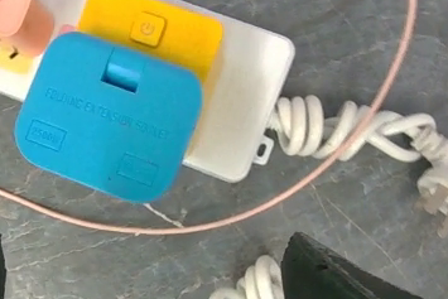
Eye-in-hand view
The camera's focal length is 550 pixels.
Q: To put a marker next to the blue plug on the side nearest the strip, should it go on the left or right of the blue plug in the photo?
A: right
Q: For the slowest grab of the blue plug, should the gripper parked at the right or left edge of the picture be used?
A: right
